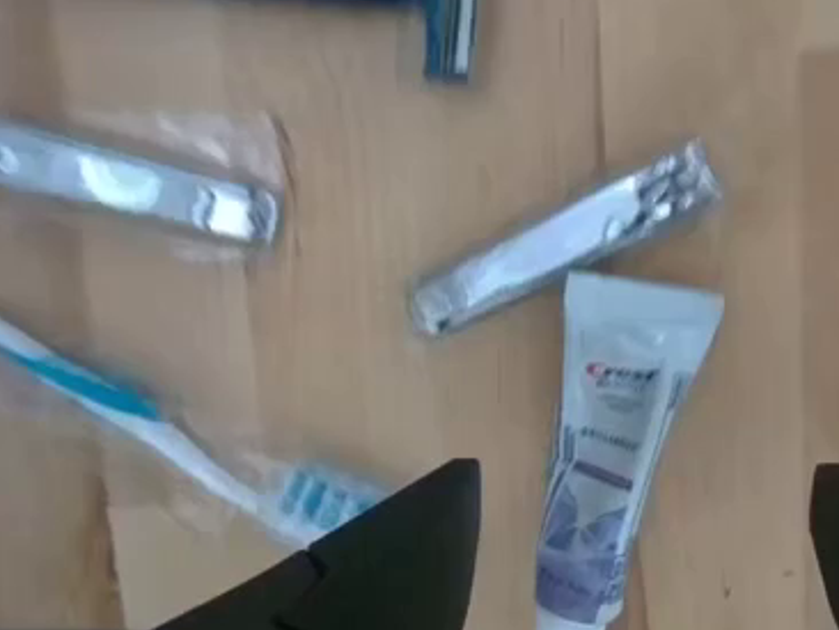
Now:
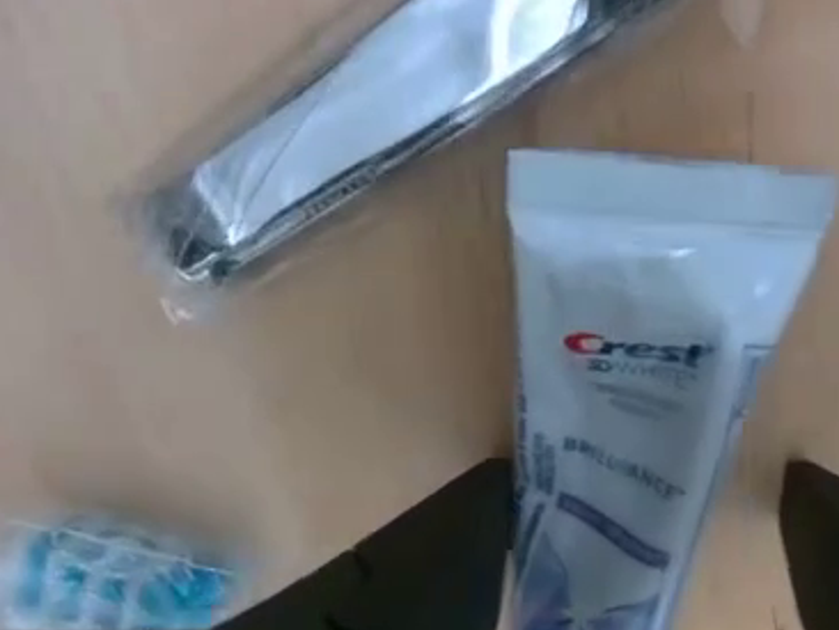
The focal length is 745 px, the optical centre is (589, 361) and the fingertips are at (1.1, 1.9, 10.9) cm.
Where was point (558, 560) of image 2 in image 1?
[571, 497]
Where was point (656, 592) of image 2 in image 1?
[626, 504]
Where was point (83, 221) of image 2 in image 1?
[375, 297]
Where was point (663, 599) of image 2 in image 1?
[630, 509]
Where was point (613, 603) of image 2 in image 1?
[601, 513]
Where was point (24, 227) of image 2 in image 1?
[344, 298]
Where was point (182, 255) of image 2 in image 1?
[422, 318]
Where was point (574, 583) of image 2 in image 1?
[580, 507]
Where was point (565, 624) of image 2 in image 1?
[573, 531]
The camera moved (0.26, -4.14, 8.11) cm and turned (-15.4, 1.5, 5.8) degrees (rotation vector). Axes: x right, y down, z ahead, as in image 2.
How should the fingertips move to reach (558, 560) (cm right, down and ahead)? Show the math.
Same point in image 1: (571, 497)
Lens distortion: small
Corrected for the turn = (571, 497) rotated by (15.4, -1.5, -5.8) degrees = (555, 298)
Shift in y = 298 − 560 = -262 px
Pixels from centre = 298 − 361 = -63 px
Depth = (focal length × move down − pixels from centre × move ahead) ÷ shift = (745 × (-4.14) − (-63) × 8.11) ÷ (-262) = (-3084.3 − (-510.93)) ÷ (-262) = -2573.37 ÷ (-262) = 9.8 cm
Right of the camera = (x − centre x) × depth ÷ focal length = (558 − 589) × 9.8 ÷ 745 = -0.4 cm
Down from the camera = (y − centre y) × depth ÷ focal length = (560 − 361) × 9.8 ÷ 745 = 2.6 cm
From the fingertips = (right, down, depth) − fingertips = (-0.4, 2.6, 9.8) − (1.1, 1.9, 10.9) = (-1.5, 0.7, -1.1) cm
Between the fingers? yes
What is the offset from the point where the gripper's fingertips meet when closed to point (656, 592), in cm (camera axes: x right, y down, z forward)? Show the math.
Same point in image 1: (626, 504)
Lens distortion: small
Corrected for the turn = (626, 504) rotated by (15.4, -1.5, -5.8) degrees = (610, 299)
Shift in y = 299 − 592 = -293 px
Pixels from centre = 299 − 361 = -62 px
Depth = (focal length × move down − pixels from centre × move ahead) ÷ shift = (745 × (-4.14) − (-62) × 8.11) ÷ (-293) = (-3084.3 − (-502.82)) ÷ (-293) = -2581.48 ÷ (-293) = 8.8 cm
Right of the camera = (x − centre x) × depth ÷ focal length = (656 − 589) × 8.8 ÷ 745 = 0.8 cm
Down from the camera = (y − centre y) × depth ÷ focal length = (592 − 361) × 8.8 ÷ 745 = 2.7 cm
From the fingertips = (right, down, depth) − fingertips = (0.8, 2.7, 8.8) − (1.1, 1.9, 10.9) = (-0.3, 0.8, -2.1) cm
Between the fingers? yes
